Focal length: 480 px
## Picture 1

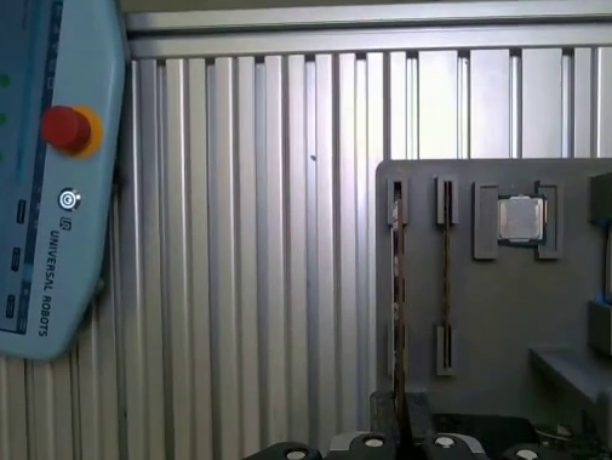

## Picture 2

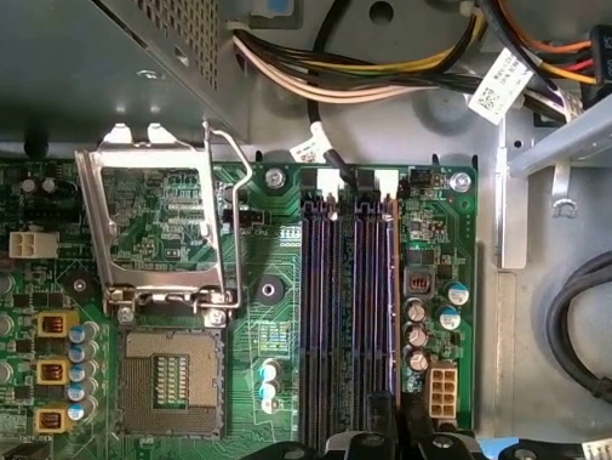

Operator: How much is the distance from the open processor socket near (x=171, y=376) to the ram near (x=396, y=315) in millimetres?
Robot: 92 millimeters
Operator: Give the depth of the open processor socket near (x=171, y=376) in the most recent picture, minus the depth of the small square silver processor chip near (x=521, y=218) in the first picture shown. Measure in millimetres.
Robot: -165 millimeters
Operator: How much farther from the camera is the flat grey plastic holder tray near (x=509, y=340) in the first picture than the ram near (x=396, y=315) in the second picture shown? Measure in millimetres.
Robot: 184 millimeters
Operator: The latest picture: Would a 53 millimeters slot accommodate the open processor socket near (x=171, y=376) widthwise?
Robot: Yep
